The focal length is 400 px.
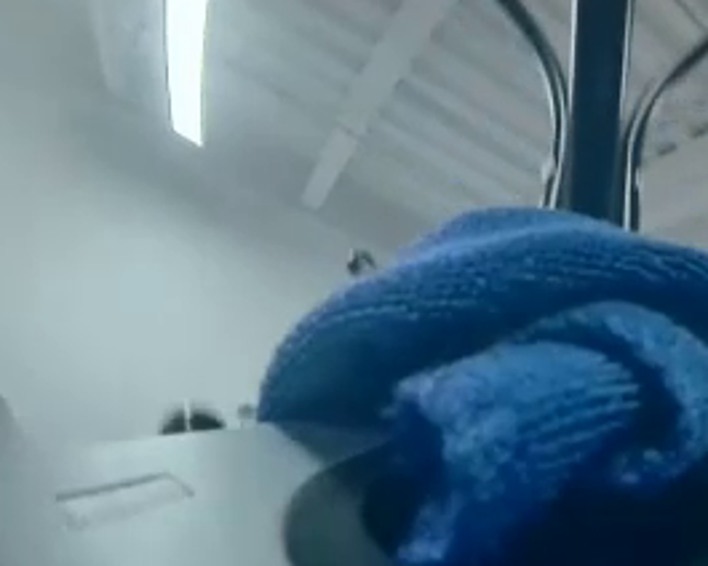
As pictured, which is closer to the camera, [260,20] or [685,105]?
[685,105]

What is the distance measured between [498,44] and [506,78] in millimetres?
213

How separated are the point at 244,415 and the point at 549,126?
241.6 centimetres

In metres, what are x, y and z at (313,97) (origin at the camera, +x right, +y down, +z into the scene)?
(-0.318, -1.136, 2.541)

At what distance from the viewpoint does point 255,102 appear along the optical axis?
286.6 centimetres

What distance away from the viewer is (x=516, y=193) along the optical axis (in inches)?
104.77

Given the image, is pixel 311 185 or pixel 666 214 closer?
pixel 666 214

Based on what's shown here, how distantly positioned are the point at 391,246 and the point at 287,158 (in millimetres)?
1110

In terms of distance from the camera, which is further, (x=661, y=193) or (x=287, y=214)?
(x=287, y=214)

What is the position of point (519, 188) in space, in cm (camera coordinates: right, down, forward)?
(109.4, -63.1, 257.2)

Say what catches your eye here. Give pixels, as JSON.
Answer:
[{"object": "blue cloth", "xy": [524, 359]}]

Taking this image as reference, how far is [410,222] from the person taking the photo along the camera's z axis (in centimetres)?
357.1

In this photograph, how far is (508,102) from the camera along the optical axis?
1.879m

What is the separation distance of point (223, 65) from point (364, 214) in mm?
1565

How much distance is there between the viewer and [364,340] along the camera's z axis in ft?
0.269

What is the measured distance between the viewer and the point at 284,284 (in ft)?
10.837

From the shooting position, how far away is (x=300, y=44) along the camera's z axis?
2138 millimetres

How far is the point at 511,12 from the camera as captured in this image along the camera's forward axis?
208mm
